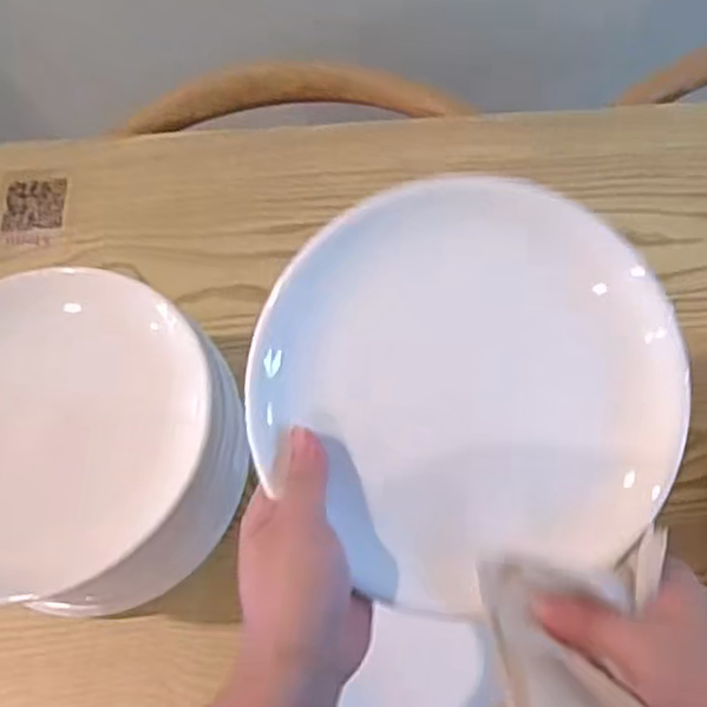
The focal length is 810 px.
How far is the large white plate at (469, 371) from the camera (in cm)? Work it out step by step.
Edge pixels: (244, 397), (690, 397)
Actual span ≈ 20.6 cm
Span in pixels = 690 - 244 = 446 px
Depth = focal length × actual span / span in pixels = 810 × 20.6 / 446 = 37.4 cm
